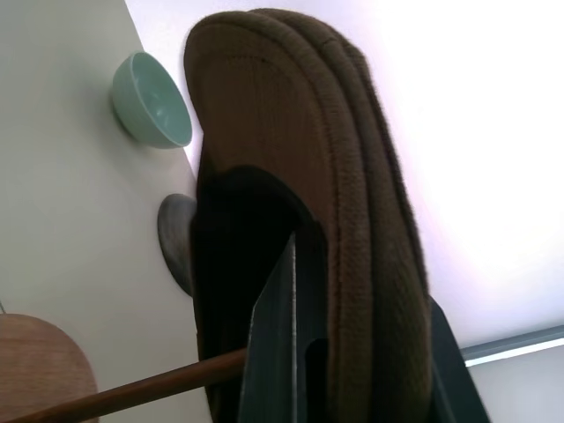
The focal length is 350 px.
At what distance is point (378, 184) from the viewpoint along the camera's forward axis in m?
0.059

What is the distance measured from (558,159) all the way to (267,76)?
0.761 metres

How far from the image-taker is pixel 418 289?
5.8 cm

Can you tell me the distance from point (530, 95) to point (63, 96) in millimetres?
714

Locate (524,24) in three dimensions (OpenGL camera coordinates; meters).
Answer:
(0.405, 0.306, -0.563)

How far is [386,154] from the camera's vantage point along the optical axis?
0.060m

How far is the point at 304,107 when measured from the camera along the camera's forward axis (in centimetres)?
6.8

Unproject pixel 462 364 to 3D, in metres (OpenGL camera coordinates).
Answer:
(0.033, -0.027, -0.061)

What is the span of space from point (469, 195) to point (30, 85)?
0.697 meters

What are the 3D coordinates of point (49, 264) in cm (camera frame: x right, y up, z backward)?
(-17.6, -4.1, -26.5)

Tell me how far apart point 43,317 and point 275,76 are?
0.259m

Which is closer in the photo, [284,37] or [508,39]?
[284,37]

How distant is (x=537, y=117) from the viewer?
61.3 centimetres

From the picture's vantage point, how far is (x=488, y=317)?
747 mm

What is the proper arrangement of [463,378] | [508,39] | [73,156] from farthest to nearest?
1. [508,39]
2. [73,156]
3. [463,378]

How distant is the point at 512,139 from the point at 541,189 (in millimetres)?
116

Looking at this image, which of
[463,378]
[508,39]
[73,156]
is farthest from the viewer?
[508,39]

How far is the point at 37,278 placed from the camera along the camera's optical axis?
251 mm

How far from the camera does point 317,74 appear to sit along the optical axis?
6.3cm

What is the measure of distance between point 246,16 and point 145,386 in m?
0.103

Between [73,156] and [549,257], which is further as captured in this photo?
[549,257]

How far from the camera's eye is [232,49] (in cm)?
8.7
